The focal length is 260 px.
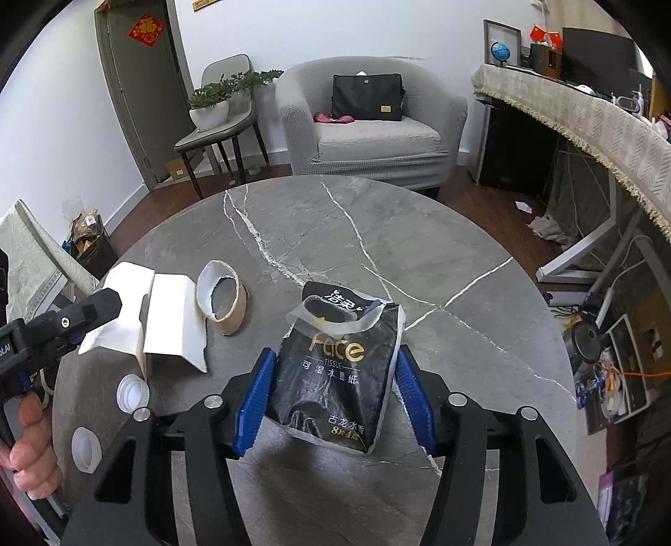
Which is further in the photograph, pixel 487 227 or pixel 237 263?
pixel 487 227

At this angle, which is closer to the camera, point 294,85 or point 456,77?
point 294,85

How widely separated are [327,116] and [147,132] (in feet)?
5.861

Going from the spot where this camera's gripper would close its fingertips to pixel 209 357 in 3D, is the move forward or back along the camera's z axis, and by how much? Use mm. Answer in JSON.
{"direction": "forward", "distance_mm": 28}

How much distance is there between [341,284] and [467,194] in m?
1.262

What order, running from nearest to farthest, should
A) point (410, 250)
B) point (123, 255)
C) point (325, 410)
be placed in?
point (325, 410), point (410, 250), point (123, 255)

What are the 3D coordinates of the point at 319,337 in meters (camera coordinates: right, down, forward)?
(-0.007, 0.024, 0.112)

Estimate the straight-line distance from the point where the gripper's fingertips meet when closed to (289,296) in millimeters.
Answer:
70

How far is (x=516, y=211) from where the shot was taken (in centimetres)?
103.6

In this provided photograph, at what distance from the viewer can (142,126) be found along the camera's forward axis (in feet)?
4.797

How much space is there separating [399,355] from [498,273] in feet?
0.419

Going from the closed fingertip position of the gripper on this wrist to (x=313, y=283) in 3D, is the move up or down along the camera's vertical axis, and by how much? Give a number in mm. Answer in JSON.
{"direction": "up", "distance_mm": 36}

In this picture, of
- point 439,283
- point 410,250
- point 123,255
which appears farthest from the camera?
point 123,255

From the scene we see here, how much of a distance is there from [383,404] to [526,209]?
1439 millimetres

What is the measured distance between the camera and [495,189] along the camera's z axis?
3.841 ft

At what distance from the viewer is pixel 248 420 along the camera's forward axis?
0.072 m

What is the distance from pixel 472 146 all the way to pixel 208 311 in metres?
1.536

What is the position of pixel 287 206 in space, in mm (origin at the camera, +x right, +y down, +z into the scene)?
(-51, -81, 262)

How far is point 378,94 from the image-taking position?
34.69 inches

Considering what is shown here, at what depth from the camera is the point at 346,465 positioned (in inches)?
4.24

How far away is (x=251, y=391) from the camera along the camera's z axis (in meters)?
0.082

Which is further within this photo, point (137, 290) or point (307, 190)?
point (307, 190)

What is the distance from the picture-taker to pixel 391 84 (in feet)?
2.750

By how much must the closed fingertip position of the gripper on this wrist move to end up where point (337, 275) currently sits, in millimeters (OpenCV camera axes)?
(1, -42, 63)

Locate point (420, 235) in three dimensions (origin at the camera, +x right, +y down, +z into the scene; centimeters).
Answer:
(7.4, -4.1, 21.1)

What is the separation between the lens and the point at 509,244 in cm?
90.2

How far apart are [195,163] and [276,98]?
1.620 metres
